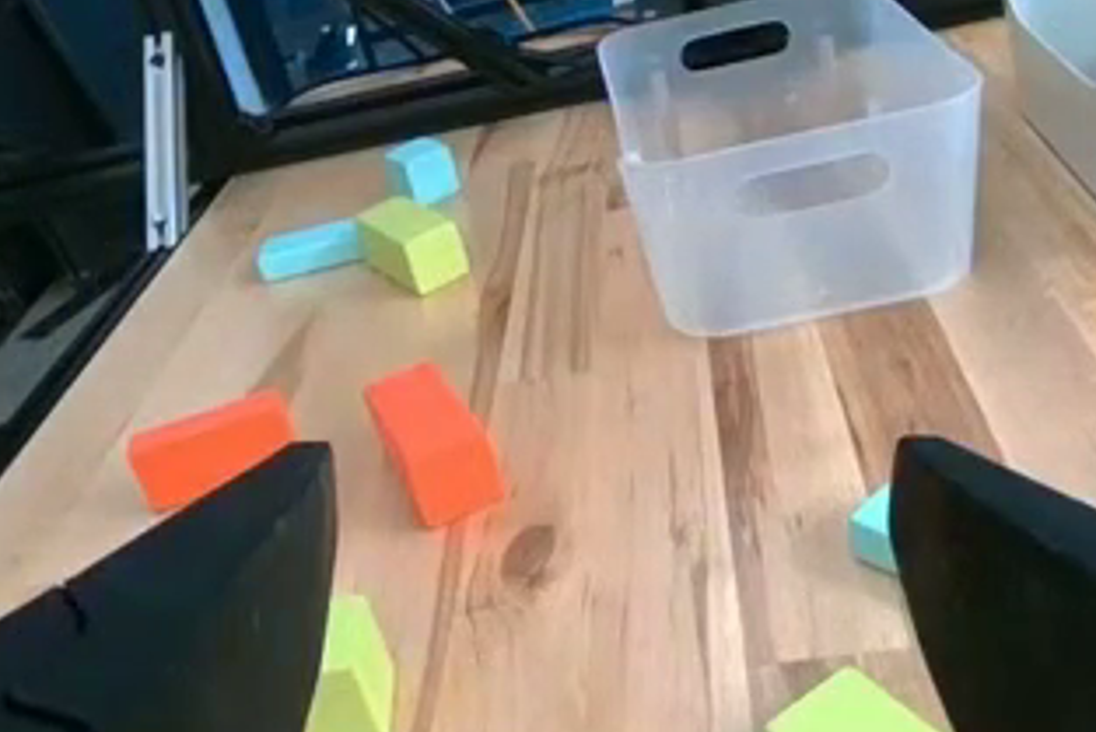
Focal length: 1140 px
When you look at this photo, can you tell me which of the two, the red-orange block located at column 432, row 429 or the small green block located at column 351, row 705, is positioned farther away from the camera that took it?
the red-orange block
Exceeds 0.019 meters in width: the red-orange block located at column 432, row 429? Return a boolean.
true
